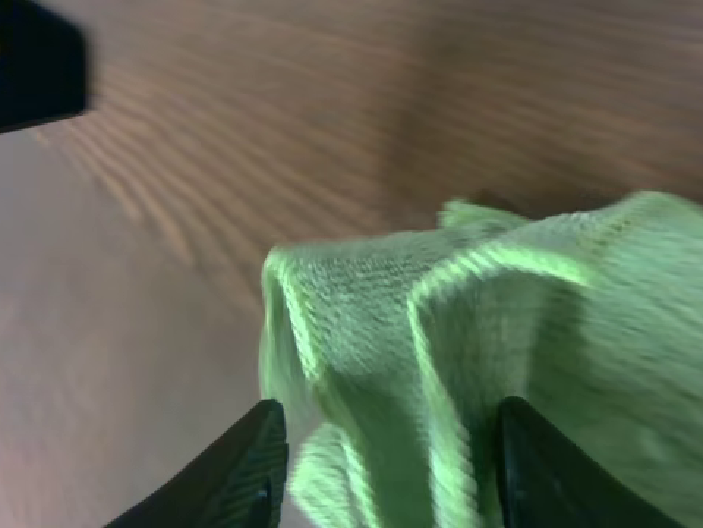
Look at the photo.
> Ignoring left-right and up-down, how far ahead of the fingers along the approach axis is the cloth at (675, 323)? [millimeters] Answer in JSON.
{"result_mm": 29}
> The cloth at (675, 323), left or right of the fingertips, and how much? [millimeters] Answer in JSON. Use signs: + is left.
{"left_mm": -72}
